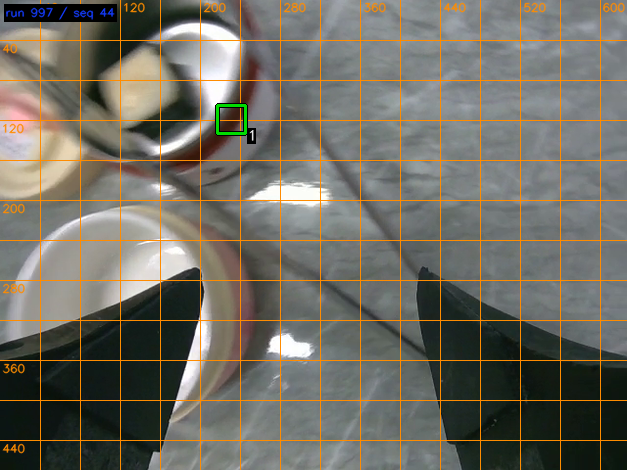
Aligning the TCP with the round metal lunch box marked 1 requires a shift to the left.
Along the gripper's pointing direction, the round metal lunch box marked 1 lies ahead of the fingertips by 8.3 centimeters.
